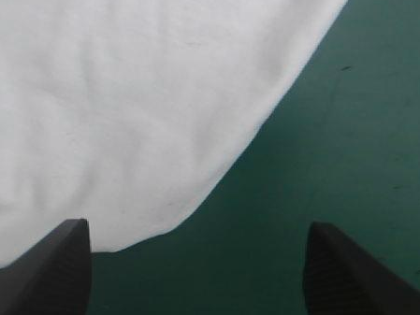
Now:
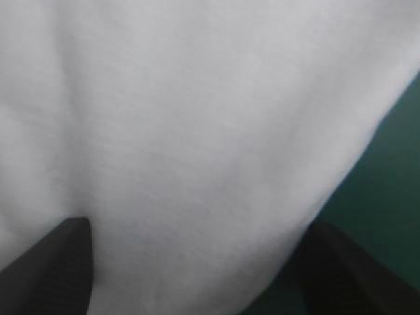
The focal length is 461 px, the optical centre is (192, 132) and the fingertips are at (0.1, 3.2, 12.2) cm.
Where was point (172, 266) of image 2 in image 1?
[133, 195]
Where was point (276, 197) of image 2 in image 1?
[196, 163]
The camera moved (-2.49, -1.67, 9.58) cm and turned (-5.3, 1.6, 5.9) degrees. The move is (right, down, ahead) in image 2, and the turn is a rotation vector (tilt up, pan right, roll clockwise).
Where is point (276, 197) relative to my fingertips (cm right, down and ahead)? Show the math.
Match in image 1: (196, 163)
Lens distortion: small
Without the rotation = (196, 163) rotated by (5.3, -1.6, -5.9) degrees = (184, 120)
Shift in x = 184 - 276 = -92 px
Pixels from centre = 184 - 192 = -8 px
Depth = (focal length * move right - pixels from centre * move ahead) / shift = (461 * (-2.49) - (-8) * 9.58) / (-92) = (-1147.89 - (-76.64)) / (-92) = -1071.25 / (-92) = 11.6 cm
Right of the camera = (x - centre x) * depth / focal length = (276 - 192) * 11.6 / 461 = 2.1 cm
Down from the camera = (y - centre y) * depth / focal length = (197 - 132) * 11.6 / 461 = 1.6 cm
Offset = (right, down, depth) - fingertips = (2.1, 1.6, 11.6) - (0.1, 3.2, 12.2) = (2.0, -1.6, -0.6) cm
Between the fingers? maybe
